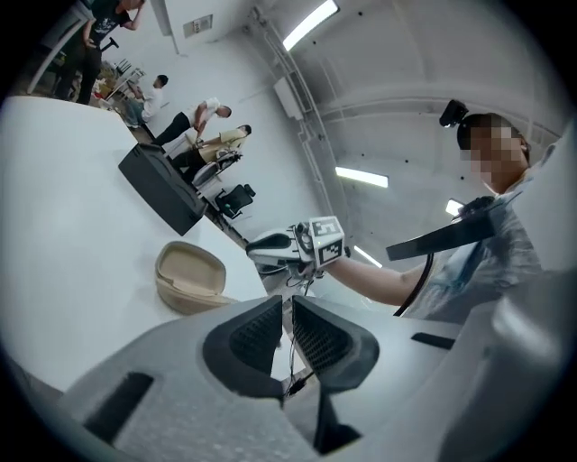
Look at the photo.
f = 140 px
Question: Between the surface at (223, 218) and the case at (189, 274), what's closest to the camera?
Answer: the case at (189, 274)

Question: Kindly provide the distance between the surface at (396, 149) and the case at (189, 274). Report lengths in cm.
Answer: 313.6 centimeters

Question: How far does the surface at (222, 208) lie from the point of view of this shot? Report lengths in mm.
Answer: 2650 millimeters

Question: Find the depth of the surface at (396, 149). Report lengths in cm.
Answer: 189.0 centimeters

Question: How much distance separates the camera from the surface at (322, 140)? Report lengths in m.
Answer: 2.713 meters

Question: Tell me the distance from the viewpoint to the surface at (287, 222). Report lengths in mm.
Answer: 4157 millimeters

